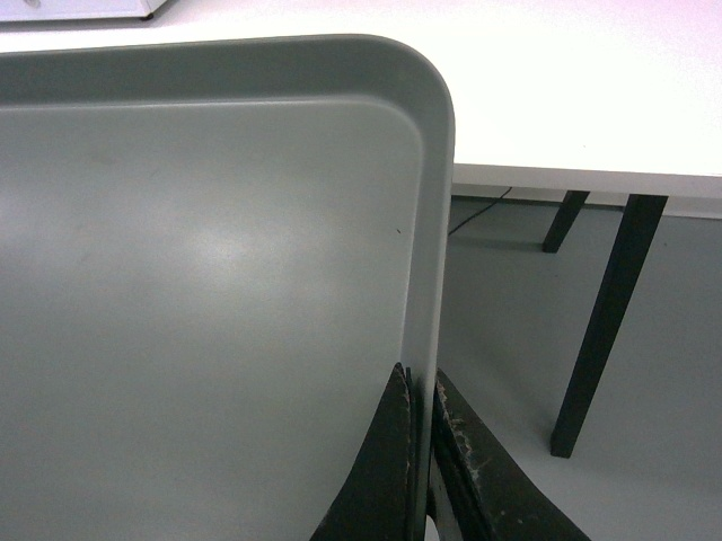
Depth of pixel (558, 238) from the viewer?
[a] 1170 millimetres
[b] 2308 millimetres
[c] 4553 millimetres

a

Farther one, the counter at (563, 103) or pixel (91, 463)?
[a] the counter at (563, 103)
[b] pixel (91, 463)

a

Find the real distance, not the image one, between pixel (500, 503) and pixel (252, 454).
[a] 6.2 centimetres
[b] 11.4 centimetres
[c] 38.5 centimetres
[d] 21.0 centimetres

a

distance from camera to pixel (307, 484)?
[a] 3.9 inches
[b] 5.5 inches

a

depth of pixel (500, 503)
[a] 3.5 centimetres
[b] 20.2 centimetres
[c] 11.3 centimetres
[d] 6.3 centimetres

d

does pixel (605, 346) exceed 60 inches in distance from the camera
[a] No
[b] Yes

a

